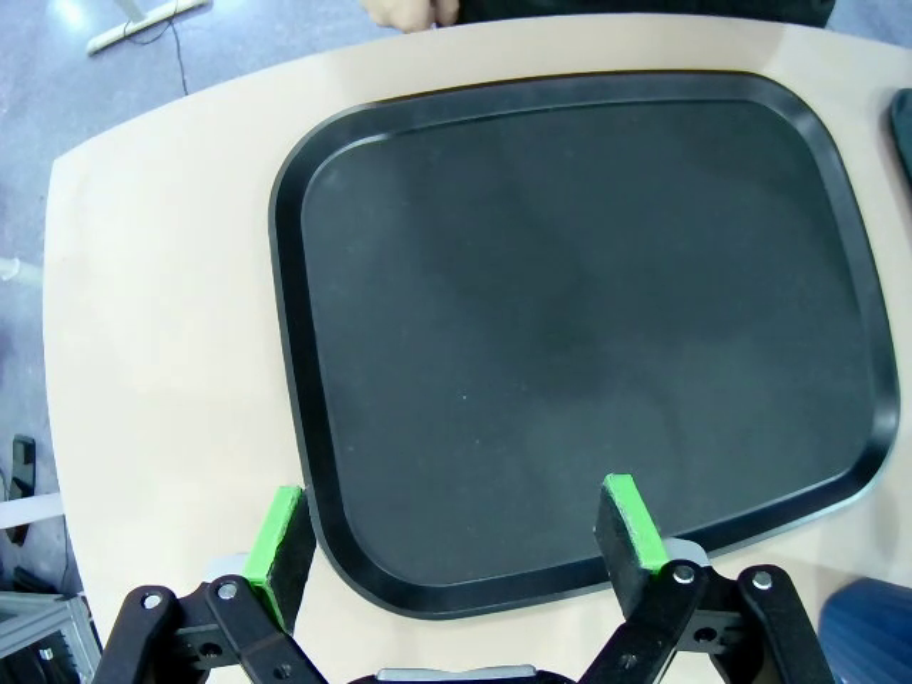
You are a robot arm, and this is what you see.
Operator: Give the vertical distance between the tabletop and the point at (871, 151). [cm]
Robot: 0.0 cm
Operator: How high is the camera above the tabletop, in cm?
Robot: 25.5 cm
